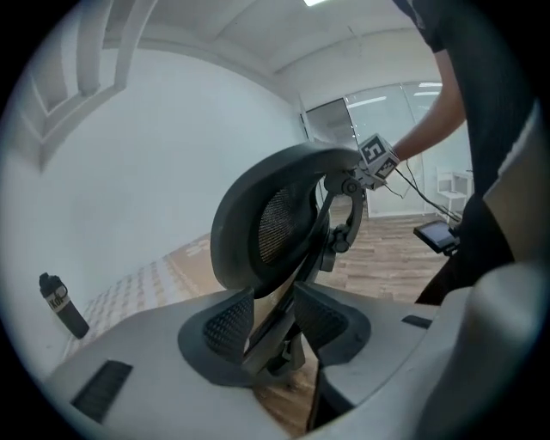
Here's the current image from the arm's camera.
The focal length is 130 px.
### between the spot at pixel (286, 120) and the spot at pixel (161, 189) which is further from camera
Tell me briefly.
It's the spot at pixel (286, 120).

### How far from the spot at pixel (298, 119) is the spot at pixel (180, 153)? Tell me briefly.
2.418 m

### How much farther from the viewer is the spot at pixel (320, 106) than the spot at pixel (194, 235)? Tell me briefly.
Roughly 1.272 m farther from the camera.

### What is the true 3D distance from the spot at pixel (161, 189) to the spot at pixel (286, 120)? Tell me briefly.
approx 2.042 m

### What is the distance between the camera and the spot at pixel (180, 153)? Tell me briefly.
The spot at pixel (180, 153) sits about 0.685 m away.

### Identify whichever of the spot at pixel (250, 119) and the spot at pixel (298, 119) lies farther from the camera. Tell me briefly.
It's the spot at pixel (298, 119).

